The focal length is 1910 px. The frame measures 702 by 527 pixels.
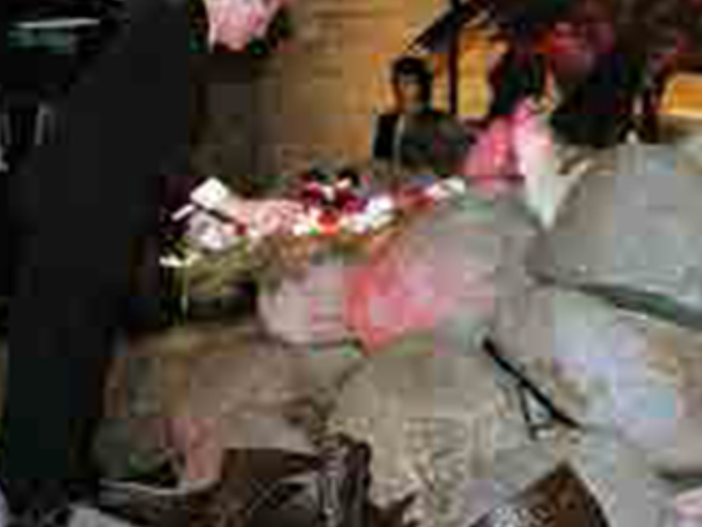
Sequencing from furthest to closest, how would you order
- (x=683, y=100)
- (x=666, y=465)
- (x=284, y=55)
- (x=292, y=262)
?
1. (x=284, y=55)
2. (x=683, y=100)
3. (x=292, y=262)
4. (x=666, y=465)

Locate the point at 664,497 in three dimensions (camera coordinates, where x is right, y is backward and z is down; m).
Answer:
(0.72, -4.38, 0.54)

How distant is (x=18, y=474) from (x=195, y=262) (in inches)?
72.2

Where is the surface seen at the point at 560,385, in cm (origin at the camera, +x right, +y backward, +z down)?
(51, -463, 30)

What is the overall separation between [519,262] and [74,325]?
1.21m

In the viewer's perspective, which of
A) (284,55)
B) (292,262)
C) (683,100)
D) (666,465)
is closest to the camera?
(666,465)

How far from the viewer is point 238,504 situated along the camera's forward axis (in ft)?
13.6

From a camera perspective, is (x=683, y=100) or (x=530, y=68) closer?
(x=530, y=68)

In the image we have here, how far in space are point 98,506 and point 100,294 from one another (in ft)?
1.66

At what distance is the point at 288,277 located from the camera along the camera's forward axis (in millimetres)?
5630

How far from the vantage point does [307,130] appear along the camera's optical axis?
12.6 metres

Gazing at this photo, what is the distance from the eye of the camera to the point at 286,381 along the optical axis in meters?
5.43

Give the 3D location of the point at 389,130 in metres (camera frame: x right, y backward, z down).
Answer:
(0.18, -8.90, -0.62)

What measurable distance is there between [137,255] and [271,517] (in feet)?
2.79

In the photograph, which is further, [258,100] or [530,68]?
[258,100]

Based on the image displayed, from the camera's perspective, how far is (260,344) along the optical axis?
5631mm

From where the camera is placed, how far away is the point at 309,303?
18.3ft

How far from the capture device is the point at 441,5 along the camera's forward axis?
465 inches

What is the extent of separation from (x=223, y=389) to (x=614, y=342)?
1348 mm

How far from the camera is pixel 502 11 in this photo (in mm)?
6409

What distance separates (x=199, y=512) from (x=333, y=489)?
0.80 meters

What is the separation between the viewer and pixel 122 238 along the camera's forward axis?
15.2 ft

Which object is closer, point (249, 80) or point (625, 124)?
point (625, 124)
